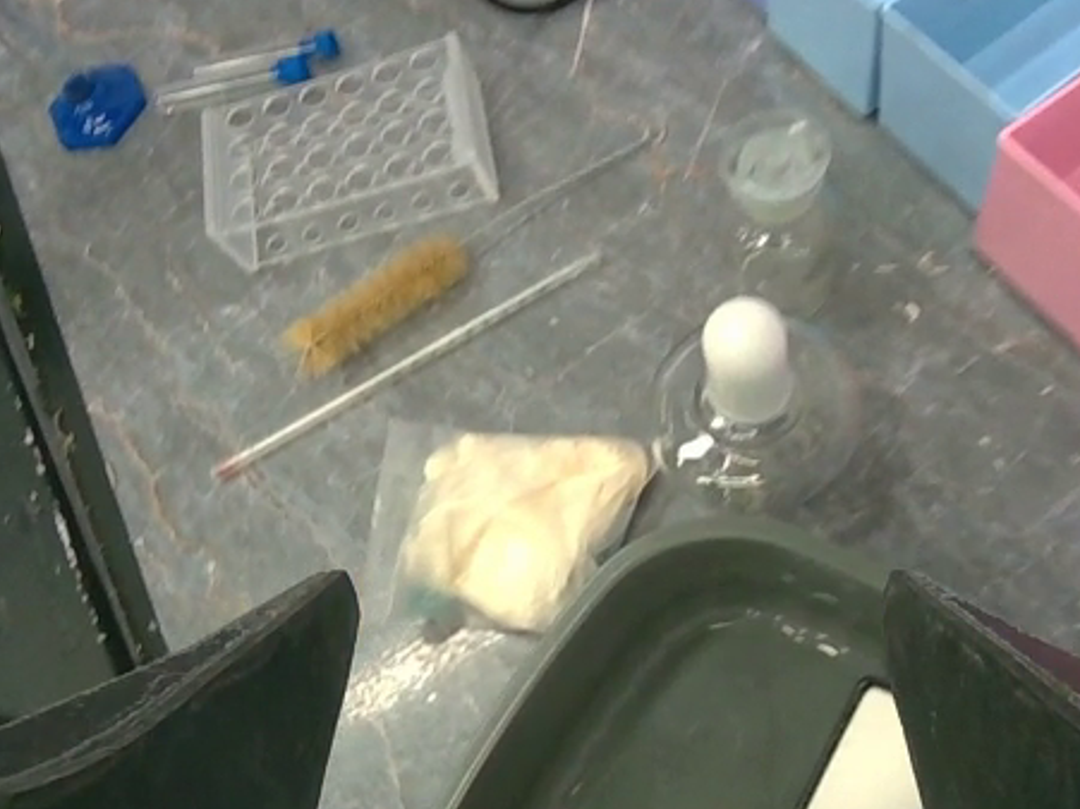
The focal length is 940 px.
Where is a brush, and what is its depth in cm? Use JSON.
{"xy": [427, 269], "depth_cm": 42.6}
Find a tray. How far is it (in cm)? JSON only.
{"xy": [657, 759], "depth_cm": 35.2}
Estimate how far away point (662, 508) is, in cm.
38.5
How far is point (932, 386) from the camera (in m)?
0.383
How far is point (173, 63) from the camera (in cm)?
52.0
